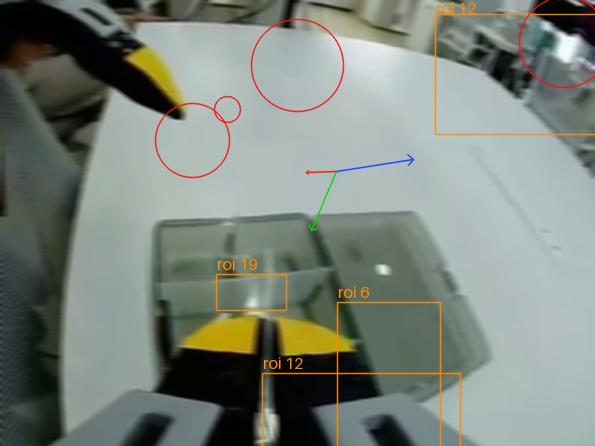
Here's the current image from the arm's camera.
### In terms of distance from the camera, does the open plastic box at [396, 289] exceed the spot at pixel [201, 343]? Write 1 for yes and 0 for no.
1

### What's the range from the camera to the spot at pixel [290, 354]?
approximately 8.6 cm

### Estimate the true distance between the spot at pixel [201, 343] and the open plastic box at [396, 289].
approximately 19.3 cm

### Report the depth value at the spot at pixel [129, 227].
approximately 25.1 cm

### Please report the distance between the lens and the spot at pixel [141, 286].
approximately 22.2 cm

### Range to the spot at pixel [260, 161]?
approximately 34.7 cm

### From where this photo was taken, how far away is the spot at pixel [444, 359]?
approximately 21.1 cm

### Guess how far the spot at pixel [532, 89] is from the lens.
approximately 140.2 cm

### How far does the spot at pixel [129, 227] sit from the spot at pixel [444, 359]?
approximately 27.9 cm

